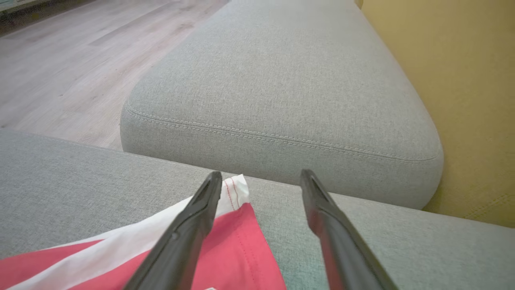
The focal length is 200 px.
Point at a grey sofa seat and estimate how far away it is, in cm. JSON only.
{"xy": [279, 96], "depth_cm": 31.7}
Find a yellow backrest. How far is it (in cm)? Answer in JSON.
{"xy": [448, 37], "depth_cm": 38.3}
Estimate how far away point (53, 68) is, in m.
1.098
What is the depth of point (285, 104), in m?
0.308
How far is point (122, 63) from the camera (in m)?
1.140
